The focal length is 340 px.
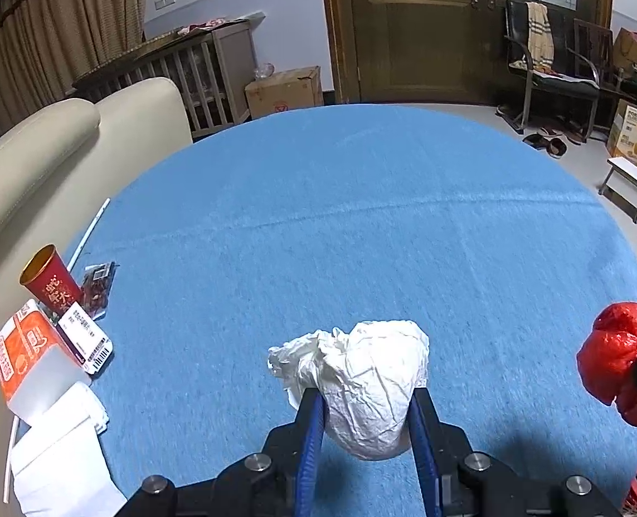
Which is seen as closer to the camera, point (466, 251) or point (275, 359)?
point (275, 359)

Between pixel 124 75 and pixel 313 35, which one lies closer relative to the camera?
pixel 124 75

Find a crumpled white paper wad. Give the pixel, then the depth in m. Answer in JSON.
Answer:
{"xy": [363, 380], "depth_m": 0.103}

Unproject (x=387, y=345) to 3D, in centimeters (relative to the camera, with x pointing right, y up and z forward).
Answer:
(2.3, -3.0, 11.1)

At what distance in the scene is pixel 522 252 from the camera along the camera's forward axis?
313mm

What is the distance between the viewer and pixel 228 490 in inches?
2.47

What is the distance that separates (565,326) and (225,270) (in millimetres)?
344

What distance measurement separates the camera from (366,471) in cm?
19.4

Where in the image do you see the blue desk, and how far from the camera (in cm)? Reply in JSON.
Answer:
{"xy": [363, 218], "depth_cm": 38.7}

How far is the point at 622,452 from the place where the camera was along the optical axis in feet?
0.48

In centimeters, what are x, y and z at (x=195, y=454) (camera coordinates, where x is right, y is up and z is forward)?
(-10.0, -14.5, 22.0)

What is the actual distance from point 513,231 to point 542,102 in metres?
2.60

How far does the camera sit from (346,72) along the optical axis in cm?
231.1

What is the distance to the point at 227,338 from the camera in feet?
0.97

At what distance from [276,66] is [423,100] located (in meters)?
1.16

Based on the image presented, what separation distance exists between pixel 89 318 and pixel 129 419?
0.477 ft

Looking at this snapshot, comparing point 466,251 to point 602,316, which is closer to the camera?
point 602,316

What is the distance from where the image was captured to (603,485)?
0.14m

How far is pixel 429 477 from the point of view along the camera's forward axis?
68mm
